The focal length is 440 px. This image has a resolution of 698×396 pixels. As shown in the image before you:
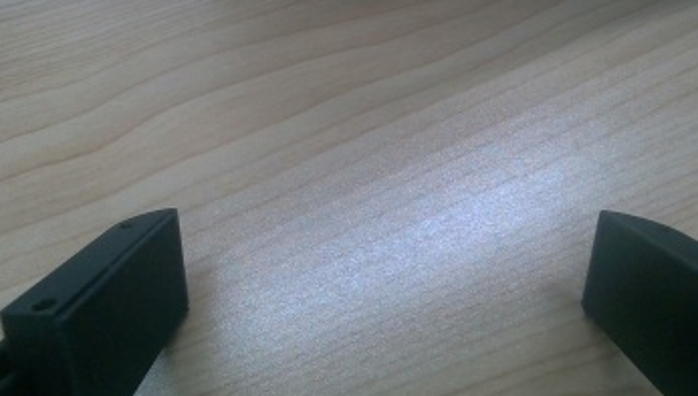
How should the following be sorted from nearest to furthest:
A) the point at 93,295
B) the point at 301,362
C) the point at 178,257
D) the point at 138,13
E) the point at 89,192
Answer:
the point at 93,295, the point at 178,257, the point at 301,362, the point at 89,192, the point at 138,13

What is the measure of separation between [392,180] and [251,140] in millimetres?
48

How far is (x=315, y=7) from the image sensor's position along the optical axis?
0.18m

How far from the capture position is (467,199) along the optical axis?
5.36 inches

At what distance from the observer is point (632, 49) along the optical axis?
0.17m

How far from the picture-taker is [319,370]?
112 millimetres

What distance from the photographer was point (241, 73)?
159mm

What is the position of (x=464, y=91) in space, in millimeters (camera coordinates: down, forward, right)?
(-38, 156, 41)

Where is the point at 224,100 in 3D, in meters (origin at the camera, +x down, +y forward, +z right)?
(-0.034, 0.153, -0.043)

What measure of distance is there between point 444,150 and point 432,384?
7.2cm

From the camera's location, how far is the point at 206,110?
0.15 m

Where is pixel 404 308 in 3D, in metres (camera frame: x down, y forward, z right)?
(0.030, 0.120, 0.015)

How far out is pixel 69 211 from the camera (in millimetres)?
132

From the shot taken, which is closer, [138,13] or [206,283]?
[206,283]

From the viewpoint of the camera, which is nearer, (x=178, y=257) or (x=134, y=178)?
(x=178, y=257)

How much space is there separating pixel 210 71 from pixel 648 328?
149 millimetres

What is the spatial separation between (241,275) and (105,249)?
52mm

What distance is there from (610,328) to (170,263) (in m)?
0.09

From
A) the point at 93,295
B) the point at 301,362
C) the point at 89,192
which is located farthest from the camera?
the point at 89,192

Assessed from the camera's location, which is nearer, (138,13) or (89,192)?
(89,192)

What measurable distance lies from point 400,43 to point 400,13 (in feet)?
0.06

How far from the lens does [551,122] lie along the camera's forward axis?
151 millimetres

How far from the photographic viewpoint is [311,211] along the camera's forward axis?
13.3cm
